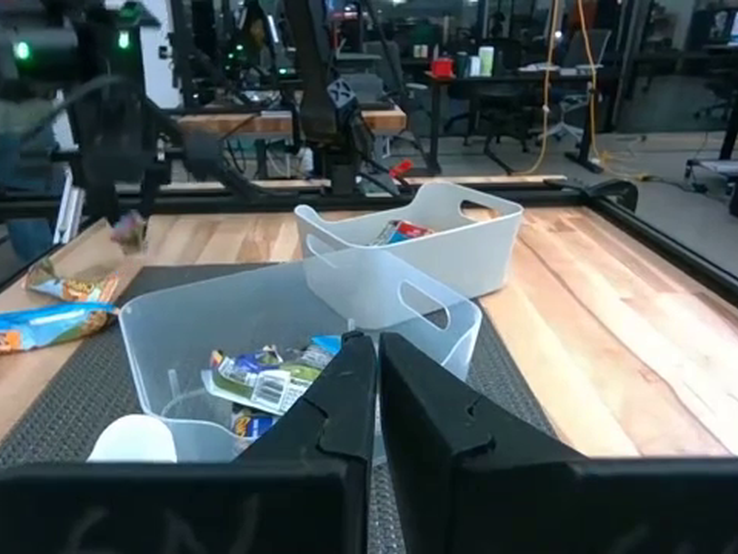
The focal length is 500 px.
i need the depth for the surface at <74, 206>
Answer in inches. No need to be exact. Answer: That's 27 in.
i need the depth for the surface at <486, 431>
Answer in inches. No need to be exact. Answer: That's 3 in.
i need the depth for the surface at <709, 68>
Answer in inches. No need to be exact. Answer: That's 137 in.
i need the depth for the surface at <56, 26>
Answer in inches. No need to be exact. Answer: That's 15 in.
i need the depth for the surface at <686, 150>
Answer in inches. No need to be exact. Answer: That's 153 in.
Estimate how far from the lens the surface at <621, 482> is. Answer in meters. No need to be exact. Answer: The surface at <621, 482> sits about 0.04 m away.
